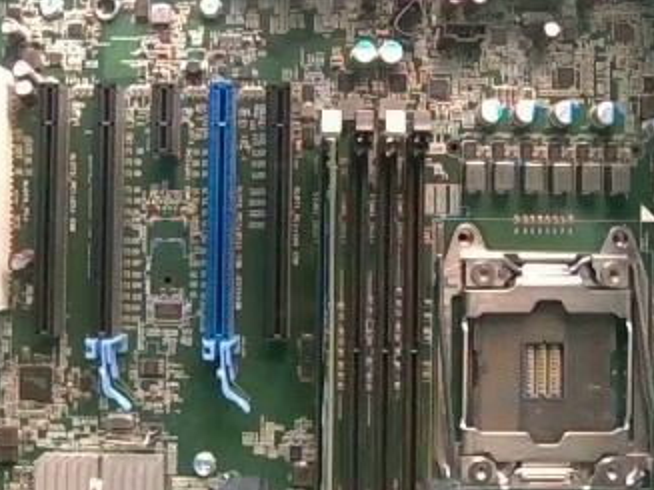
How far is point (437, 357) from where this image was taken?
11.36 inches

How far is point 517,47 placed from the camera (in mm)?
287

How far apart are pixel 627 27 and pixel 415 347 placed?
0.462 feet

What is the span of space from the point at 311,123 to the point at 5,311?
0.430 ft

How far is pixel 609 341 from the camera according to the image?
28.8 centimetres

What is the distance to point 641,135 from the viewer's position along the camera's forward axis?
0.948 ft

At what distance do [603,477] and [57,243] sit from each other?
8.31 inches

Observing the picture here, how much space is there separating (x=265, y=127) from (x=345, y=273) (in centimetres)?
6.0

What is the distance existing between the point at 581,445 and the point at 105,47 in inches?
8.81

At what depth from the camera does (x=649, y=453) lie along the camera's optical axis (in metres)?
0.290

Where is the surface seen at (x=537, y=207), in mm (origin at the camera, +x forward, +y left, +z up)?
(289, -76, 14)

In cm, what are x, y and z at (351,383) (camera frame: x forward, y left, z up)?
(28.6, -0.8, -4.9)

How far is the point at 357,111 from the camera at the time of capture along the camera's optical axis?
28.4cm

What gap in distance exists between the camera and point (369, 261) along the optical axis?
28.6cm

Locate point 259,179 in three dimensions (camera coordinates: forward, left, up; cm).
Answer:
(28.6, 2.5, 2.4)

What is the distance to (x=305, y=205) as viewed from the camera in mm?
287

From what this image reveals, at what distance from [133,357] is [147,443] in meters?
0.031

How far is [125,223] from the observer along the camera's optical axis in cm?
28.5
